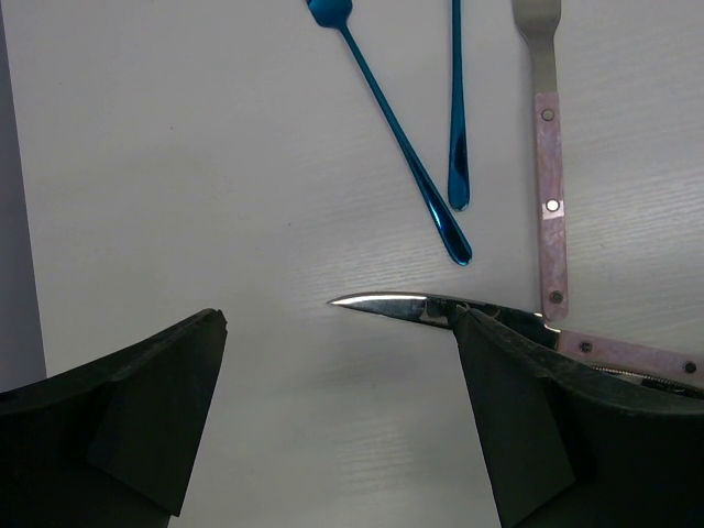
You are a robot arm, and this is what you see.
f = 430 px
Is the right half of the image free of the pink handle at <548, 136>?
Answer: No
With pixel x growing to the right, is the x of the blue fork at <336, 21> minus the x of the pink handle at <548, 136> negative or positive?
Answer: Negative
